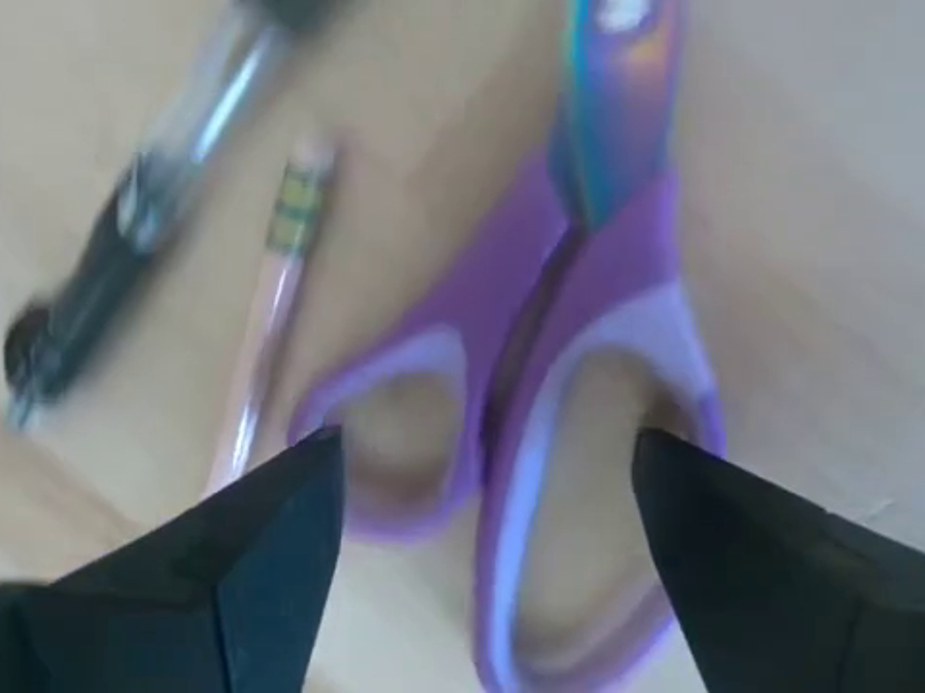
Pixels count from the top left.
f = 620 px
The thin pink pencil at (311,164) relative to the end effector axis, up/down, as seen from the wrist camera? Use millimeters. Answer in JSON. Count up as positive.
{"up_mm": 48}
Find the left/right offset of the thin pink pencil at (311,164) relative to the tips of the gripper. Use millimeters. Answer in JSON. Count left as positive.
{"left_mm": 30}
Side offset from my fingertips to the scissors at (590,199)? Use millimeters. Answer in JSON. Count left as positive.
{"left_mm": -13}
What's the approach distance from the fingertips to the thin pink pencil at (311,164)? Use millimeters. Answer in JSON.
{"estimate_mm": 9}
